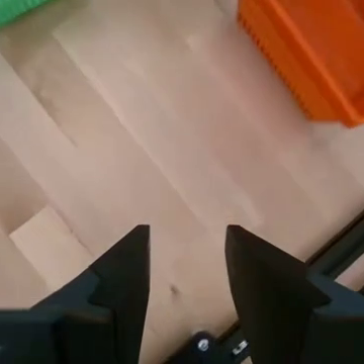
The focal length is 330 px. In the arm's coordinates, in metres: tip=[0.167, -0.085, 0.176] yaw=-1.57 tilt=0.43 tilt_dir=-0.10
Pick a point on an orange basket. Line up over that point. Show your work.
Orange basket: at (352, 51)
Where the gripper would land: (161, 218)
Offset right in the image ≈ 0.182 m
Offset up in the image ≈ 0.160 m
Image right, in the arm's axes = (cos(yaw), sin(yaw)) = (cos(-1.57), sin(-1.57)) = (0.001, -1.000)
Image up, in the arm's axes = (-sin(yaw), cos(yaw)) = (1.000, 0.001)
Move = offset right · image right + offset up · image up = 0.182 · (0.001, -1.000) + 0.160 · (1.000, 0.001) = (0.160, -0.182) m
Goal = tip + move = (0.167, -0.085) + (0.160, -0.182) = (0.327, -0.267) m
Length of the move = √(0.160² + (-0.182)²) = 0.242 m
Lined up before the move (within 0.02 m)? 0.242 ≥ 0.02, so no
